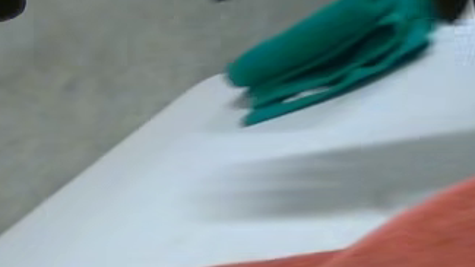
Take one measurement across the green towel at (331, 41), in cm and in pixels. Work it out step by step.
Actual size ≈ 8.5 cm
Edge pixels: (315, 13), (358, 86)
Size in pixels = √((358 - 315)² + (86 - 13)²) = 85 px
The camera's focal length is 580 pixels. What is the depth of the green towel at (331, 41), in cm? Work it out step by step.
Distance = focal length · actual size / size in pixels = 580 · 8.5 / 85 = 58.0 cm
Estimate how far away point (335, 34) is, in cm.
56.1
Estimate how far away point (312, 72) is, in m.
0.60
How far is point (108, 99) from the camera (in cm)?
83.8
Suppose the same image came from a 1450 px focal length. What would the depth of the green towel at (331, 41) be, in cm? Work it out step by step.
Distance = focal length · actual size / size in pixels = 1450 · 8.5 / 85 = 145.0 cm
